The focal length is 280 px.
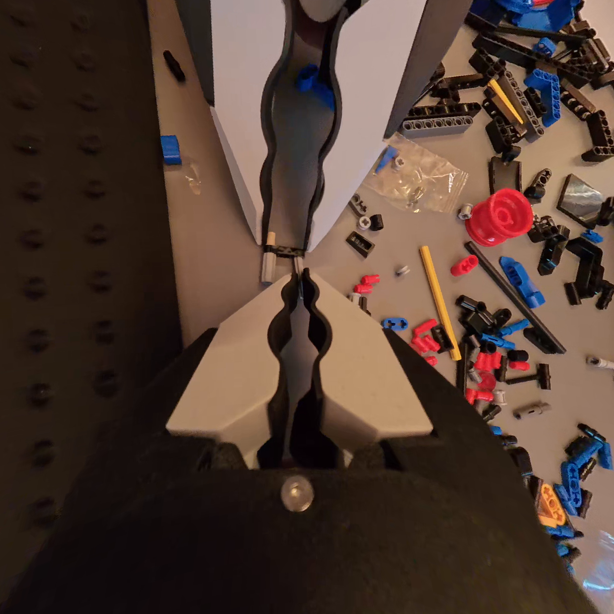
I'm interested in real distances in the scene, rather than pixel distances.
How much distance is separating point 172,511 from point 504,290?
0.209 meters

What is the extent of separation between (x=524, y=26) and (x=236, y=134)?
0.280m

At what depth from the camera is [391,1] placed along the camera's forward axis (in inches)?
3.35

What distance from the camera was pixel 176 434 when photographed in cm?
6.3

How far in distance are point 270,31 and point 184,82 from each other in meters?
0.098

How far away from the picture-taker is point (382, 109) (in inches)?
4.06

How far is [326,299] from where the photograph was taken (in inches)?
4.34

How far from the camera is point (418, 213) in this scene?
18.0cm

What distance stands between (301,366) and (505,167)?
0.652ft

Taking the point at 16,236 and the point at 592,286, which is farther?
the point at 592,286

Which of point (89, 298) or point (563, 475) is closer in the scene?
point (89, 298)

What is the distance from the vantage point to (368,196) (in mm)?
174

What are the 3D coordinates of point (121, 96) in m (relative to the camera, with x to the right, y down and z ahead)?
(-0.091, -0.104, 0.131)

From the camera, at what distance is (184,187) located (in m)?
0.149

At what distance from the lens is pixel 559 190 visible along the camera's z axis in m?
0.210

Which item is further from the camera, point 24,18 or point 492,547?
point 24,18

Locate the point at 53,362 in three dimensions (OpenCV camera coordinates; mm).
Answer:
(-102, 22, 109)
